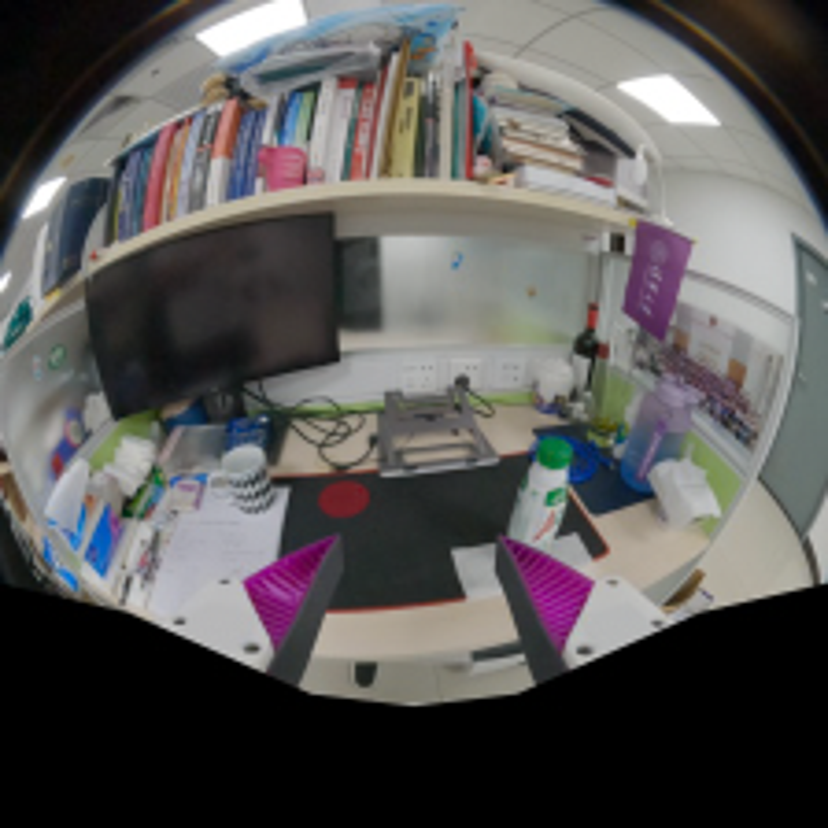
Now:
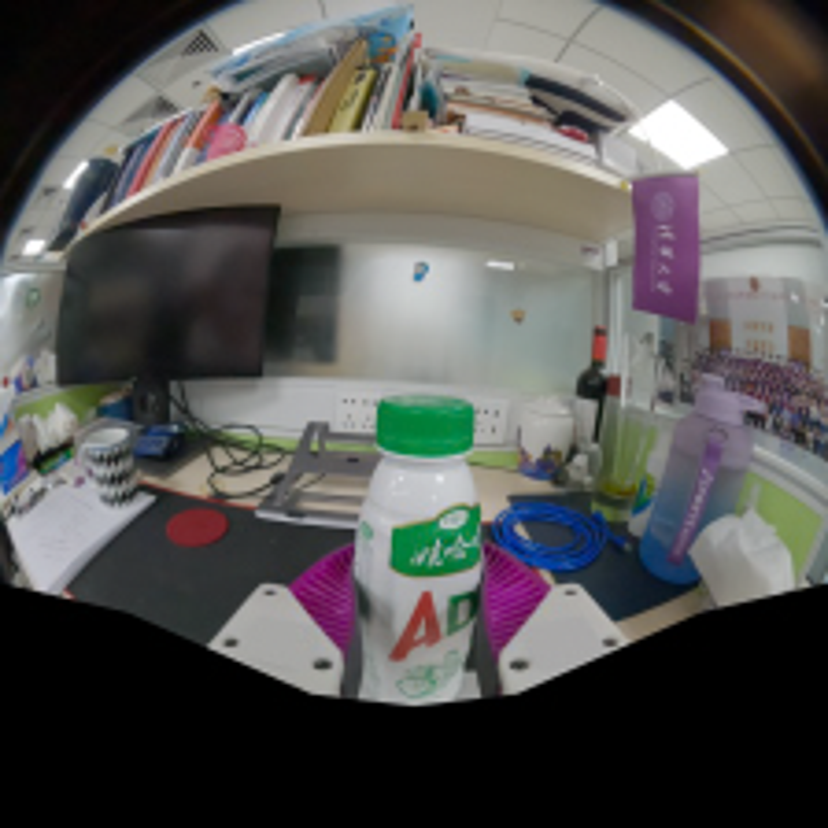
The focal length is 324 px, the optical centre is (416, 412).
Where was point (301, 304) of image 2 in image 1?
[357, 294]
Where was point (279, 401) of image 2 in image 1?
[349, 375]
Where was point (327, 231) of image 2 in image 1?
[373, 228]
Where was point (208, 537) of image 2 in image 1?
[360, 504]
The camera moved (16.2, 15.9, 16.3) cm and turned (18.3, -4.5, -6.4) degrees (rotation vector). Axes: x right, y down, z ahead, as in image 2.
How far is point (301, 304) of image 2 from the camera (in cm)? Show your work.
In image 1: (357, 294)
Lens distortion: too large to triangulate
Depth: about 56.5 cm
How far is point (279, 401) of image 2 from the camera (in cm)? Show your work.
In image 1: (349, 375)
Lens distortion: too large to triangulate
Depth: about 57.7 cm
